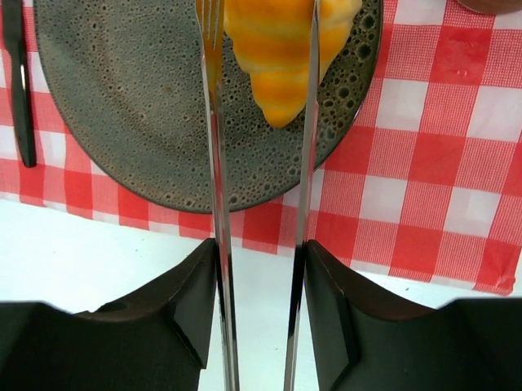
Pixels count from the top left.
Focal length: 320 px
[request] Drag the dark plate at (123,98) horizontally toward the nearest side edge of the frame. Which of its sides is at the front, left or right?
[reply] left
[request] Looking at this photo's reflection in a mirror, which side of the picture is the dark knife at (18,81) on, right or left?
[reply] right
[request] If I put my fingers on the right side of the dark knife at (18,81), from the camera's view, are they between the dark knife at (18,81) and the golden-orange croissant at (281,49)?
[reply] yes
